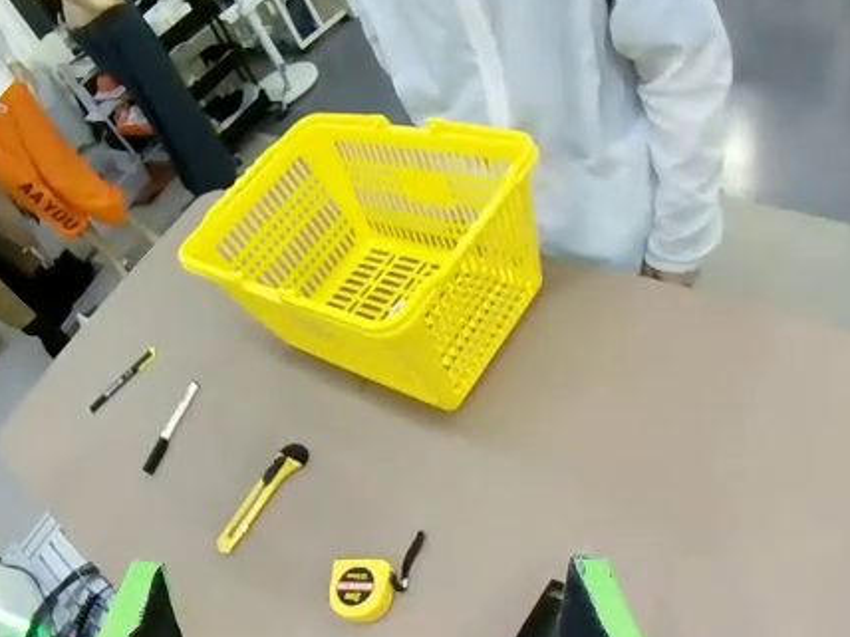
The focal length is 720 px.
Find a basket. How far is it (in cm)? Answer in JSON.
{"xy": [376, 241], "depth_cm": 94.8}
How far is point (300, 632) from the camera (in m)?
0.659
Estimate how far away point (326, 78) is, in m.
3.383
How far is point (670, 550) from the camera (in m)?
0.557
